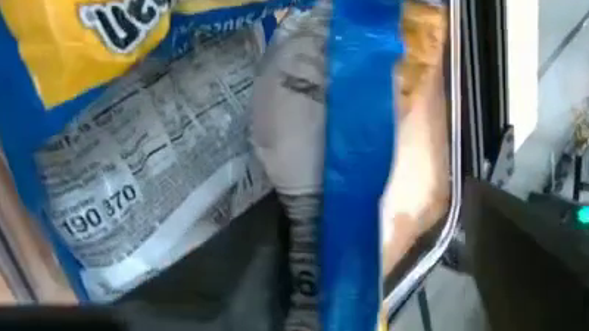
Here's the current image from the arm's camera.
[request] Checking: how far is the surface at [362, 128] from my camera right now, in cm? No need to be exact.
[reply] Approximately 8 cm.
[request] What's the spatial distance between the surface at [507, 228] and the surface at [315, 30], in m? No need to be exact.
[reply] About 0.05 m apart.
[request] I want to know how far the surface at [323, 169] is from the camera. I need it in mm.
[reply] The camera is 84 mm from the surface at [323, 169].
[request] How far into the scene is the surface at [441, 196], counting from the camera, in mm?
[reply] It's roughly 403 mm from the lens.
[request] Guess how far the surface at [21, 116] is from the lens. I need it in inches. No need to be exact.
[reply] 5 in or so.
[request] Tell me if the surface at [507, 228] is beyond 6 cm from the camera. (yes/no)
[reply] Yes
